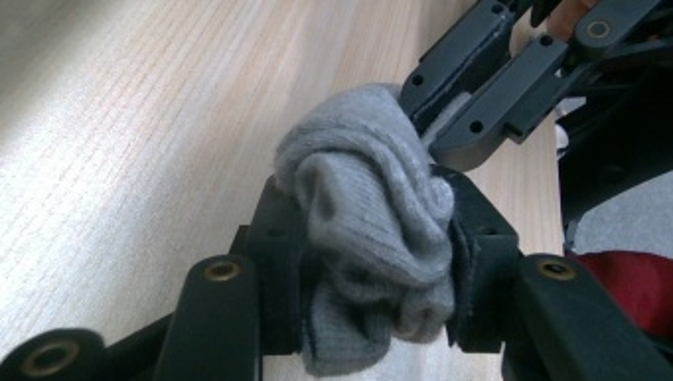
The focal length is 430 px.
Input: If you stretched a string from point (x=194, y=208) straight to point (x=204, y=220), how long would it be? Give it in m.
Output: 0.004 m
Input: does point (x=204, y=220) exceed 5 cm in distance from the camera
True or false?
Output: True
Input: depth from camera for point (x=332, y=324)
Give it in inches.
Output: 3.1 in
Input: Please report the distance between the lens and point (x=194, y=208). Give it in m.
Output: 0.104 m
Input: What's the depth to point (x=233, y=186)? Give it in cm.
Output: 11.1 cm
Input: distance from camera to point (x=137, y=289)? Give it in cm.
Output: 9.2 cm
